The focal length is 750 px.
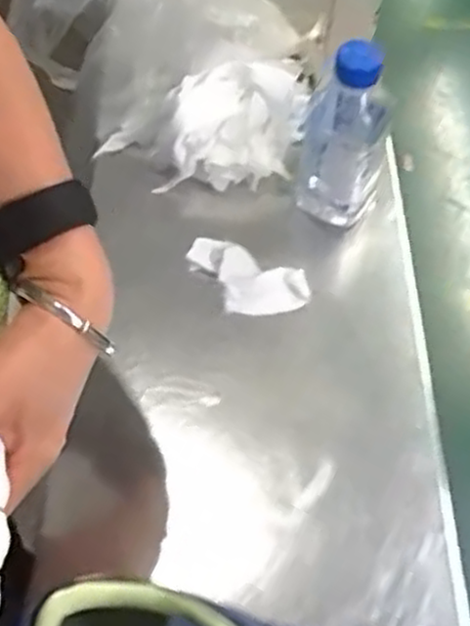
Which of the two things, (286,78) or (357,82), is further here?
(286,78)

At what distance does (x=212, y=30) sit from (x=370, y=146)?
205mm

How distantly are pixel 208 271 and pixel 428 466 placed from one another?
0.215 m

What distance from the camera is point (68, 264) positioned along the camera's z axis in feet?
1.135

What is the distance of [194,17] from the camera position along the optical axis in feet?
2.151

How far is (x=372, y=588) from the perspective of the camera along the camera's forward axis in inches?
19.42

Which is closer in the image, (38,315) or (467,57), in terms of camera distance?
(38,315)

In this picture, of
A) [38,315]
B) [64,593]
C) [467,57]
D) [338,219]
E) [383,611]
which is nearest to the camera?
[38,315]

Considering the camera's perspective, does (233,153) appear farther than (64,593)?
Yes

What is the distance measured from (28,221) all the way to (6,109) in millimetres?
55

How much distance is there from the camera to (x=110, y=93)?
0.698 metres

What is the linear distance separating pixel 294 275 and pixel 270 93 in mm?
165

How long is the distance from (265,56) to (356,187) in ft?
0.555

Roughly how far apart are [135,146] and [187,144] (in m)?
0.084

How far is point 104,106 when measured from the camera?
0.699 metres

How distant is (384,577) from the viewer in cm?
49.7

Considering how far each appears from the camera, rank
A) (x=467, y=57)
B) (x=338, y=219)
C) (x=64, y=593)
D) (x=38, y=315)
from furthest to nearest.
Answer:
(x=467, y=57) > (x=338, y=219) > (x=64, y=593) > (x=38, y=315)

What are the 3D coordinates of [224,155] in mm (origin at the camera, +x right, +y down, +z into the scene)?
(-9, -134, 628)

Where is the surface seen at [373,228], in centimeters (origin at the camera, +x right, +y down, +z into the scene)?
(11.7, -7.3, 64.0)

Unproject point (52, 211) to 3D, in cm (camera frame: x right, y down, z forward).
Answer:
(-8.5, -4.7, 34.1)

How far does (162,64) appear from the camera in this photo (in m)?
0.666

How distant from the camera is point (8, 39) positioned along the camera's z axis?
346 mm

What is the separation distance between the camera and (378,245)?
0.631 metres
